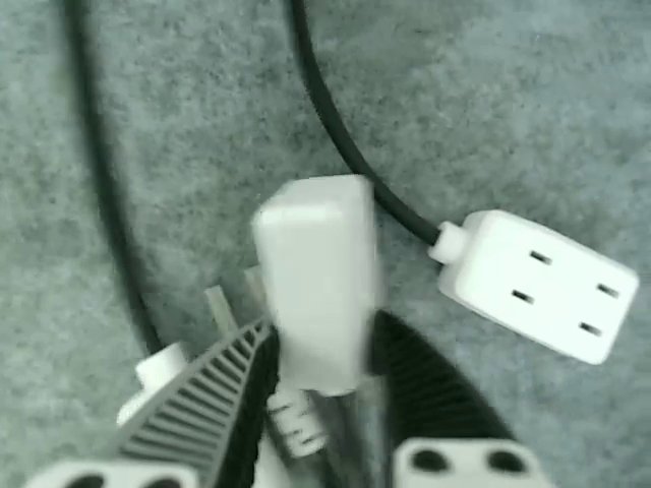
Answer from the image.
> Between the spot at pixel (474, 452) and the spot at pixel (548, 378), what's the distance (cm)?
around 9.0 cm
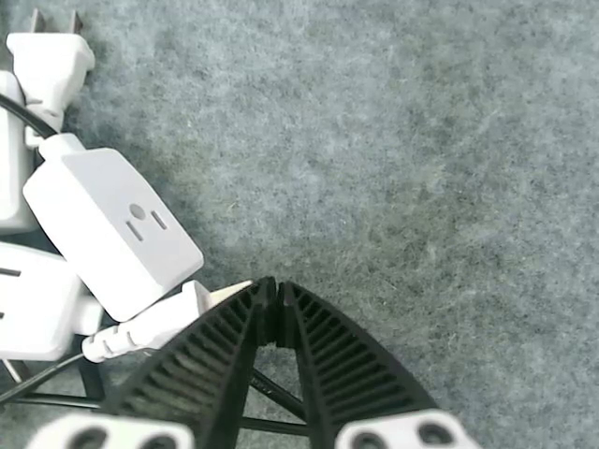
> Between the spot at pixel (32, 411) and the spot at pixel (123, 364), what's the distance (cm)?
around 3.2 cm
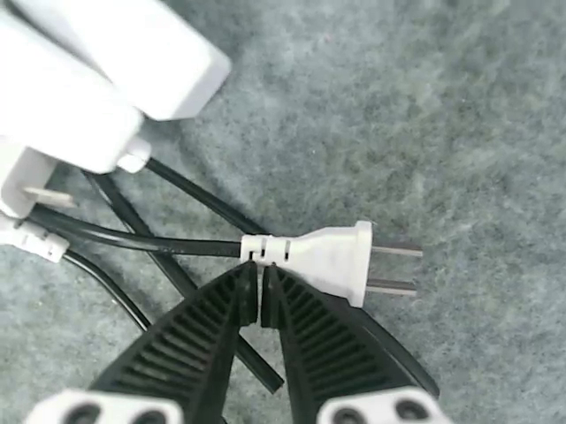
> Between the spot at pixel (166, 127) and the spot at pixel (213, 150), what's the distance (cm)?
around 1.5 cm
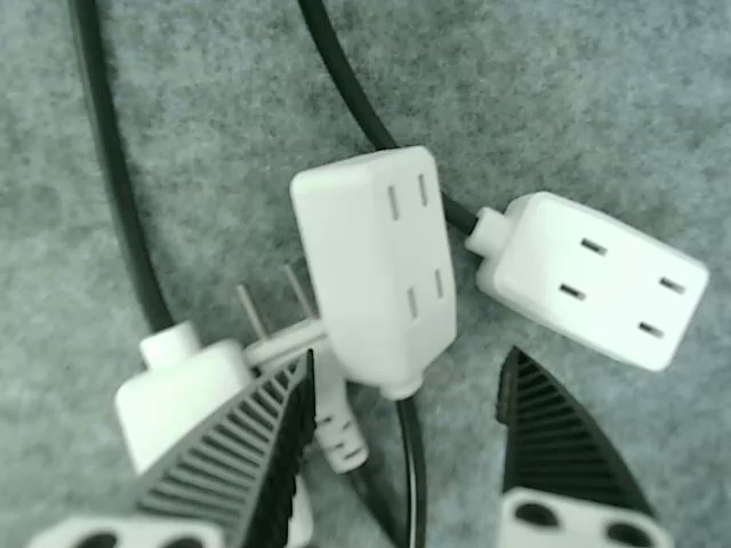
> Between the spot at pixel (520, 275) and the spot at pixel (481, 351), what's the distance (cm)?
around 2.7 cm
